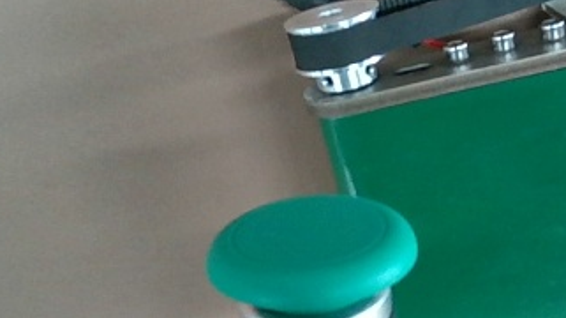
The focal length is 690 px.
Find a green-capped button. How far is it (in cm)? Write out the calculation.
Pixel: (304, 253)
Edge pixels: (208, 256), (417, 256)
Size in pixels = 417 - 208 = 209 px
Real size: about 3.7 cm
Depth = focal length * real size / size in pixels = 690 * 3.7 / 209 = 12.2 cm
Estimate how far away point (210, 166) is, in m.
0.273
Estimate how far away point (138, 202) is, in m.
0.277
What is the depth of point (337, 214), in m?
0.135
